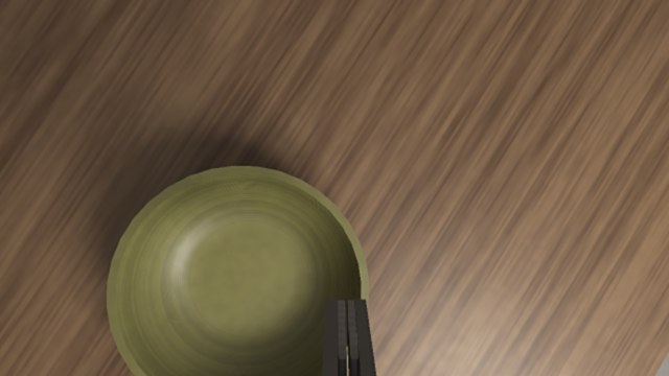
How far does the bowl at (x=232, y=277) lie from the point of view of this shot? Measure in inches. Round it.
6 inches from the camera.

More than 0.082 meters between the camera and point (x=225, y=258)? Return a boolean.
True

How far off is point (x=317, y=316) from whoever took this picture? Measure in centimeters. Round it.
Point (x=317, y=316) sits about 15 centimeters away.

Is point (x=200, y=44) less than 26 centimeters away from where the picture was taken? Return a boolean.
True

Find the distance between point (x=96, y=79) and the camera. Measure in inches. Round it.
The depth is 6 inches.

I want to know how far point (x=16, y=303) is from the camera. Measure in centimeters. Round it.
Somewhere near 15 centimeters.

